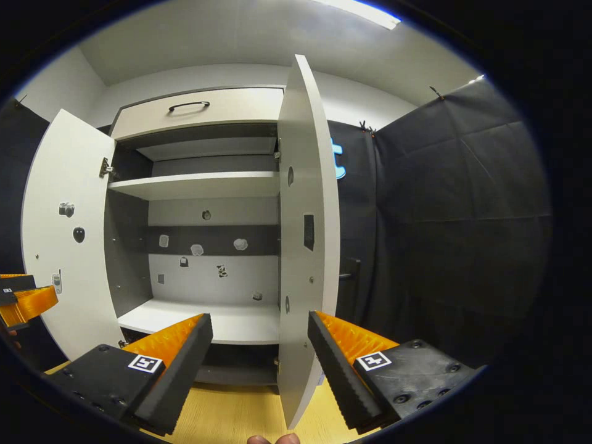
the cabinet @ column 208, row 234 depth value: 665mm
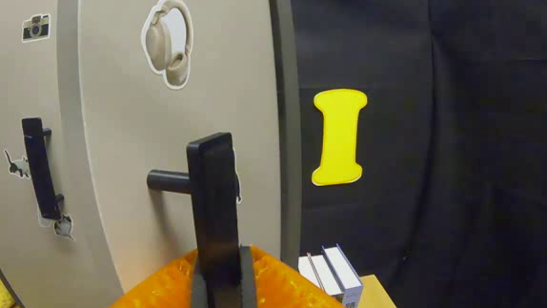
the spot at pixel column 306, row 266 depth value: 518mm
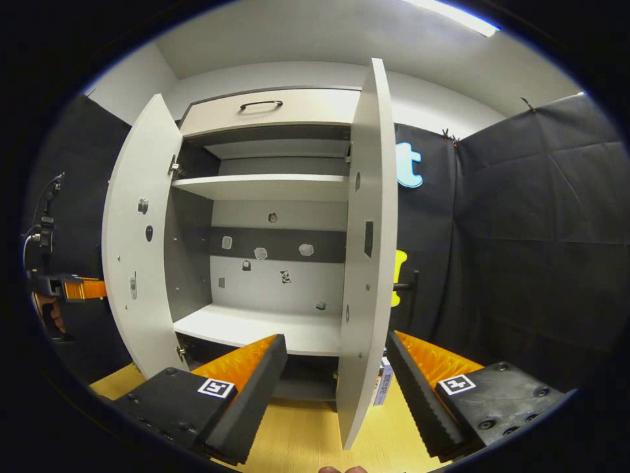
the spot at pixel column 450, row 122 depth value: 1022mm
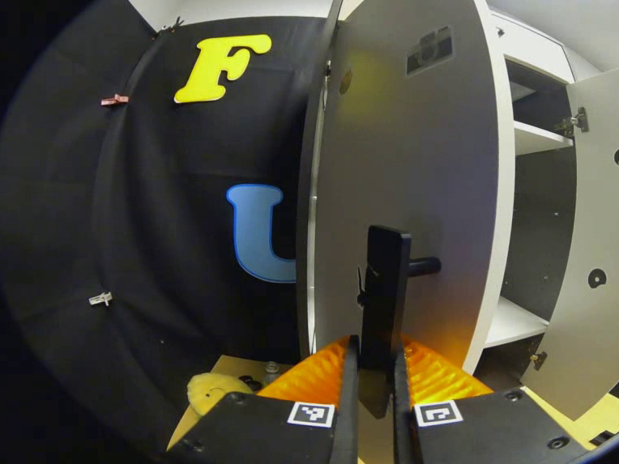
the dark bar handle @ column 383, row 300 depth value: 106mm
